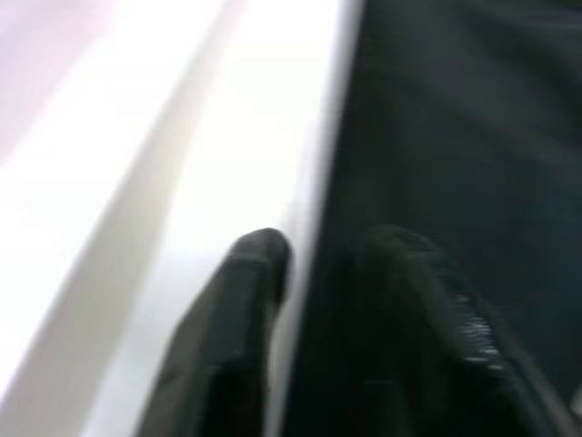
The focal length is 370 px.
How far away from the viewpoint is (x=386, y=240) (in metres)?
0.083
